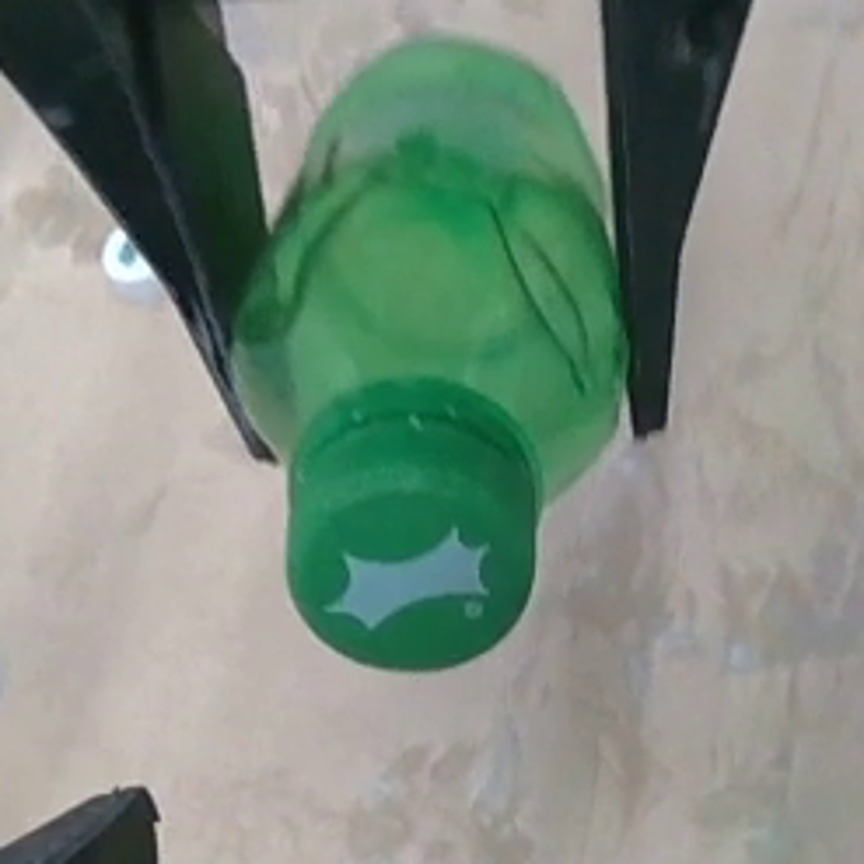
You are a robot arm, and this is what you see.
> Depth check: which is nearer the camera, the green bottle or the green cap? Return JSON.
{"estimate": "green cap"}
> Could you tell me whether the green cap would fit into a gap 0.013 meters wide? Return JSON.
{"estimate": false}
